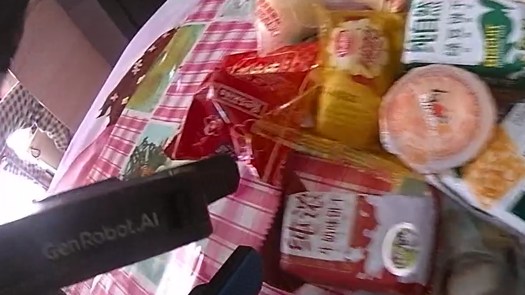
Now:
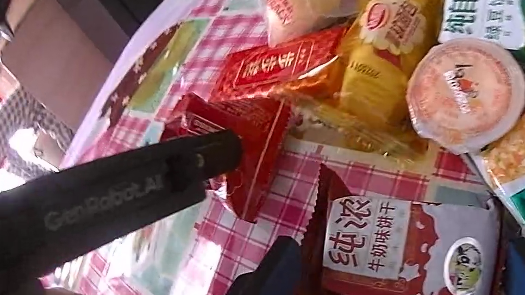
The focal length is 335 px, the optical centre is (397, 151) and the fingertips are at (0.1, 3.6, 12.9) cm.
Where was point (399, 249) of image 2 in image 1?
[345, 234]
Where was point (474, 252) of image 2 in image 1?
[411, 236]
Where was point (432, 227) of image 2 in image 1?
[373, 214]
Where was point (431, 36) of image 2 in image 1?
[394, 57]
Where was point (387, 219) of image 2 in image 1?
[335, 209]
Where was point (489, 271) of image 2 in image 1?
[427, 252]
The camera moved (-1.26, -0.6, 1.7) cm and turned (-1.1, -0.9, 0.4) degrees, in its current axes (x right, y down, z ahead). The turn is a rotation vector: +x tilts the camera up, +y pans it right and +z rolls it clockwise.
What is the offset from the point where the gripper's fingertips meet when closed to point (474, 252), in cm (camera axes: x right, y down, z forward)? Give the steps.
Same point in image 1: (411, 236)
Lens distortion: too large to triangulate
Estimated depth: about 11.2 cm
Right of the camera: about 2.7 cm
Down from the camera: about 3.6 cm
Offset = (right, down, depth) - fingertips = (2.7, 3.6, 11.2) - (0.1, 3.6, 12.9) = (2.6, 0.0, -1.7) cm
Would closing now pinch that exact spot? maybe
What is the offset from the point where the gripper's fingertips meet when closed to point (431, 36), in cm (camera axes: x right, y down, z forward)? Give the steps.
Same point in image 1: (394, 57)
Lens distortion: too large to triangulate
Estimated depth: about 15.7 cm
Right of the camera: about 1.7 cm
Down from the camera: about -5.6 cm
Offset = (right, down, depth) - fingertips = (1.7, -5.6, 15.7) - (0.1, 3.6, 12.9) = (1.6, -9.2, 2.8) cm
Would closing now pinch that exact spot? no
